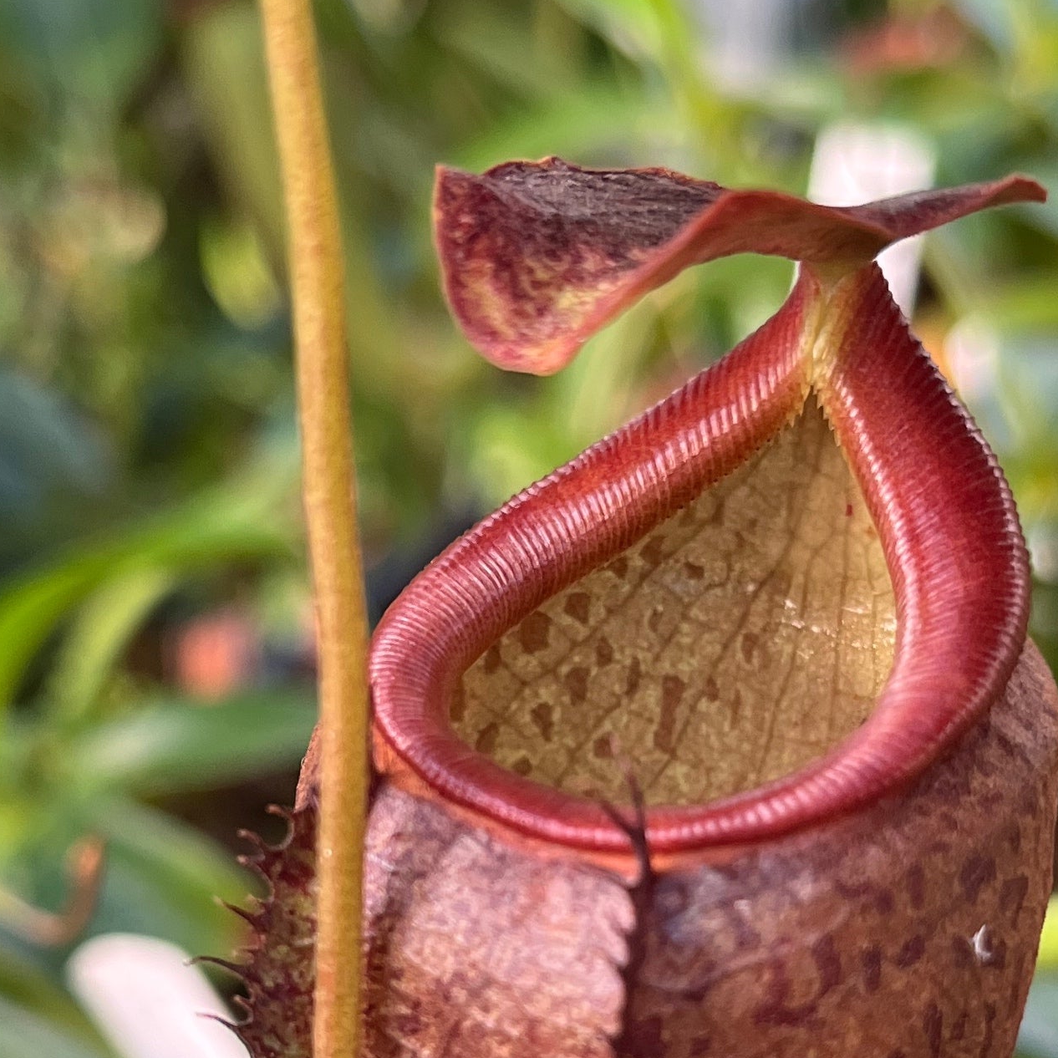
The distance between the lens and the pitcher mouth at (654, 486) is 6.4 inches.
